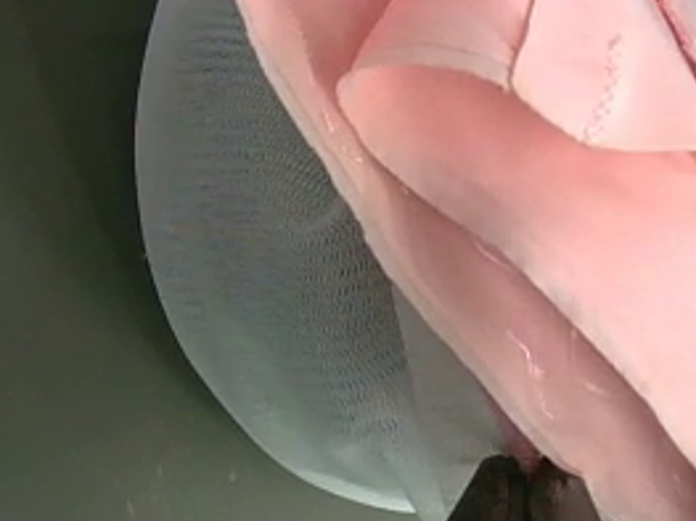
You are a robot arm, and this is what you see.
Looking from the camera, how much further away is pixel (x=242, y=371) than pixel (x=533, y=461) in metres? around 0.070 metres
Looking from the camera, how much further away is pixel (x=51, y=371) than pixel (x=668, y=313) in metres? around 0.093 metres
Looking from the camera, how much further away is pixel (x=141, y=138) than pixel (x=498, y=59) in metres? around 0.102 metres
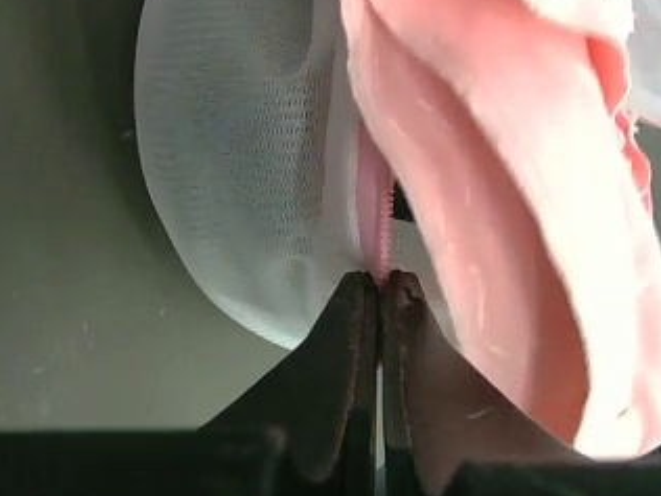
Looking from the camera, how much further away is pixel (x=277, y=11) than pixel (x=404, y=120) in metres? around 0.040 metres
